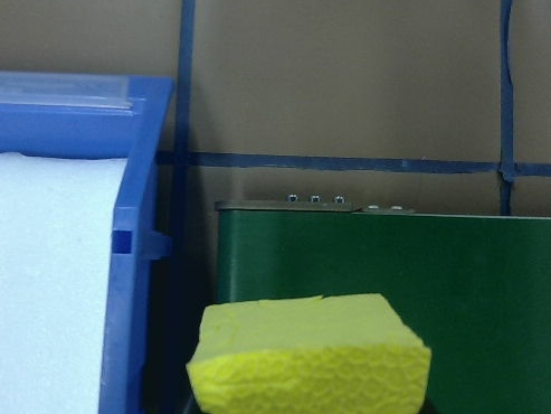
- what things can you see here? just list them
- yellow block, blue bin, green box-like object, blue tape lines
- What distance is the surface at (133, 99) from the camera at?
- around 0.308 metres
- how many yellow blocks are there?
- just one
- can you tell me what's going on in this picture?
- a bumpy yellow block is up close at the bottom, with a dark green boxy object behind it, a blue bin with a white lining on the left, and a brownish surface marked with blue lines.
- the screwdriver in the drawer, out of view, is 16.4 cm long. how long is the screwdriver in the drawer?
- the screwdriver is 16.4 cm long.
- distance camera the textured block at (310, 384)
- around 0.122 metres
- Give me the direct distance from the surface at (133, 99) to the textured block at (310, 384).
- around 0.233 metres
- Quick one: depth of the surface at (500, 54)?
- around 0.390 metres
